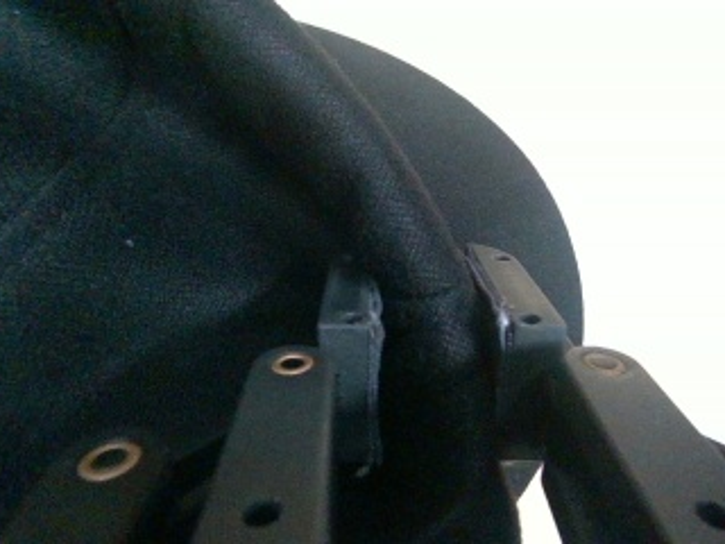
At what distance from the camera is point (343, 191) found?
92mm

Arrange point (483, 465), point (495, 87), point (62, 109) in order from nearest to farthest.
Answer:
point (483, 465) < point (62, 109) < point (495, 87)

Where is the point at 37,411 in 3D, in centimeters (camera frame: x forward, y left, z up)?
(9.8, 6.5, -2.8)

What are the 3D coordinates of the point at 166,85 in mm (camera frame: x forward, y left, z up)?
(109, 43, 42)

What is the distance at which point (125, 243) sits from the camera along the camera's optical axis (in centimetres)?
10.7

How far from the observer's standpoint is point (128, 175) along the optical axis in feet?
0.360

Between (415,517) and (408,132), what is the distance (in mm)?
100

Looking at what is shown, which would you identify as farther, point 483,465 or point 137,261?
point 137,261

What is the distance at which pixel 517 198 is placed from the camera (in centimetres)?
14.7

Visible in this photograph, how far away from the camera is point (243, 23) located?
0.090 m

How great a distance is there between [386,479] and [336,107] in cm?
6.8

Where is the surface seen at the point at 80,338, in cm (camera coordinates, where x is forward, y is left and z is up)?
(10.0, 5.7, -1.4)

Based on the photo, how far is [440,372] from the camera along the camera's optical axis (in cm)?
8.5

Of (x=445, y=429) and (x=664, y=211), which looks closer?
(x=445, y=429)

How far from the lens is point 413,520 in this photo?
0.087 meters

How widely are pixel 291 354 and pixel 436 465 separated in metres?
0.033

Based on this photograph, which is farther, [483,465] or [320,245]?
[320,245]

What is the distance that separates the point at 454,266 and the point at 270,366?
3.7 cm

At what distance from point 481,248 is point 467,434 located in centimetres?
4.5

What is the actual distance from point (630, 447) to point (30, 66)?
0.126m

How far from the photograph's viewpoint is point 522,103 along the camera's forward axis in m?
0.157

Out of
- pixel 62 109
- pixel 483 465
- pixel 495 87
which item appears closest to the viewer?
pixel 483 465

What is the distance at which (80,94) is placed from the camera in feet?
0.350
